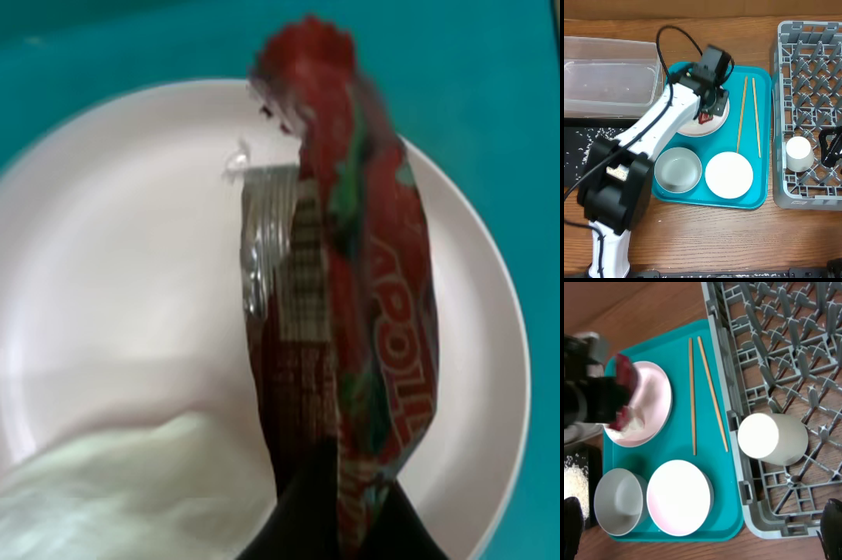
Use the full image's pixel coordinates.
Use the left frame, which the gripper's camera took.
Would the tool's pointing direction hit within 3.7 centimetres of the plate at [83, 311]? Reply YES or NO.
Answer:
NO
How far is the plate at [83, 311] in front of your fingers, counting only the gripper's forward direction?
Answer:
7.2 centimetres
